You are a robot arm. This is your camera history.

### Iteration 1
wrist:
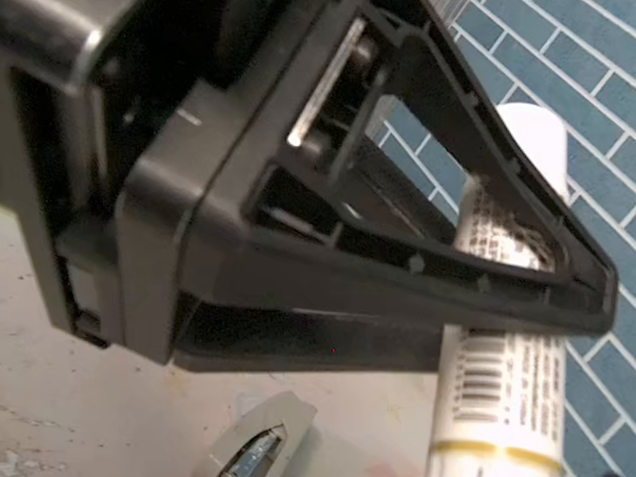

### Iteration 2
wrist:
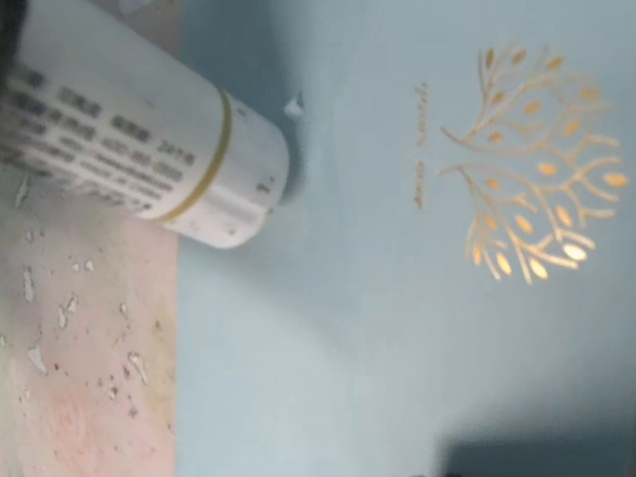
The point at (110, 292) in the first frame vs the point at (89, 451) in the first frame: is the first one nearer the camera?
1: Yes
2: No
1
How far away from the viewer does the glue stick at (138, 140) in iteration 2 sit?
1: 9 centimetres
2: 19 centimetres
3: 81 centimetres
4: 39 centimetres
1
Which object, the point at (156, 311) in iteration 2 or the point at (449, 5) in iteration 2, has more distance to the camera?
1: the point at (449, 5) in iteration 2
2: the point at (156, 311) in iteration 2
2
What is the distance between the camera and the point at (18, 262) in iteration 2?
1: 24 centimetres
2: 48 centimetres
1
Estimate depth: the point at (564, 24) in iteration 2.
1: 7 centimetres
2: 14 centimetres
1
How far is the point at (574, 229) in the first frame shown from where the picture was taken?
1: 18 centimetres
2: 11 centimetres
2
